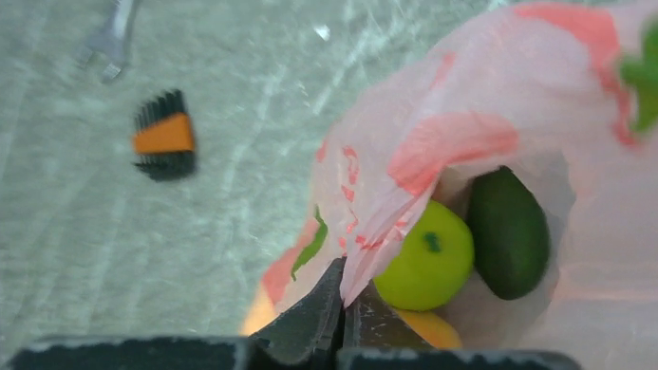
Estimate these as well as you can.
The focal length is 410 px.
(1) To set a sponge in the same half of the image as the part of the bag seen at x=649, y=303, should the robot put it in the right or left half?
Solution: Right.
(2) Which way should the bag seen at x=649, y=303 slide to reach the farther side edge of the photo, right or left?
Solution: Left.
